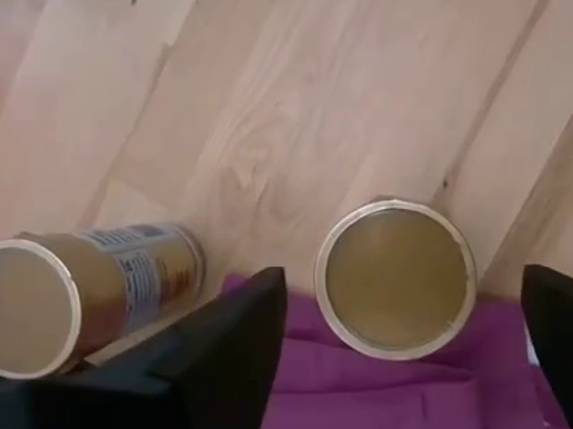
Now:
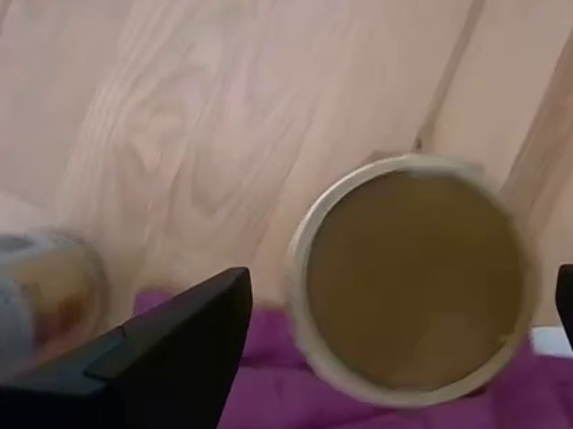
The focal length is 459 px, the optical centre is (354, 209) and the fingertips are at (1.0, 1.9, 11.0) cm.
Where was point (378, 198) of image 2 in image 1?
[375, 226]
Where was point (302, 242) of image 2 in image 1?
[324, 252]
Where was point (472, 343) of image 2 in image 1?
[429, 324]
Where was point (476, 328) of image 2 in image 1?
[431, 314]
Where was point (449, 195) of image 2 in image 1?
[421, 227]
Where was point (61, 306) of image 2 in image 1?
[177, 277]
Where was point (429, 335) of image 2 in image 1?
[403, 314]
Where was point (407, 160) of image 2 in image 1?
[396, 202]
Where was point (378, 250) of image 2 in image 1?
[373, 258]
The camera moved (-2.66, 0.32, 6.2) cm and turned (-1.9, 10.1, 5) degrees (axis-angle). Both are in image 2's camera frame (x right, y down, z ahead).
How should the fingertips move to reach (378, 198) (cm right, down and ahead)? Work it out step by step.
In image 1: (375, 226)
Lens distortion: small
Corrected for the turn = (375, 226) rotated by (1.9, -10.1, -5) degrees = (295, 212)
Shift in x = 295 - 378 = -83 px
Pixels from centre = 295 - 354 = -59 px
Depth = (focal length × move right - pixels from centre × move ahead) / shift = (459 × (-2.66) - (-59) × 6.2) / (-83) = (-1220.94 - (-365.8)) / (-83) = -855.14 / (-83) = 10.3 cm
Right of the camera = (x - centre x) × depth / focal length = (378 - 354) × 10.3 / 459 = 0.5 cm
Down from the camera = (y - centre y) × depth / focal length = (198 - 209) × 10.3 / 459 = -0.2 cm
Offset = (right, down, depth) - fingertips = (0.5, -0.2, 10.3) - (1.0, 1.9, 11.0) = (-0.5, -2.1, -0.7) cm
Between the fingers? no
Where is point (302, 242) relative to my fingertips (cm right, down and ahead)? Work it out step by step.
In image 1: (324, 252)
Lens distortion: small
Corrected for the turn = (324, 252) rotated by (1.9, -10.1, -5) degrees = (245, 244)
Shift in x = 245 - 302 = -57 px
Pixels from centre = 245 - 354 = -109 px
Depth = (focal length × move right - pixels from centre × move ahead) / shift = (459 × (-2.66) - (-109) × 6.2) / (-57) = (-1220.94 - (-675.8)) / (-57) = -545.14 / (-57) = 9.6 cm
Right of the camera = (x - centre x) × depth / focal length = (302 - 354) × 9.6 / 459 = -1.1 cm
Down from the camera = (y - centre y) × depth / focal length = (242 - 209) × 9.6 / 459 = 0.7 cm
Offset = (right, down, depth) - fingertips = (-1.1, 0.7, 9.6) - (1.0, 1.9, 11.0) = (-2.1, -1.2, -1.4) cm
Between the fingers? maybe
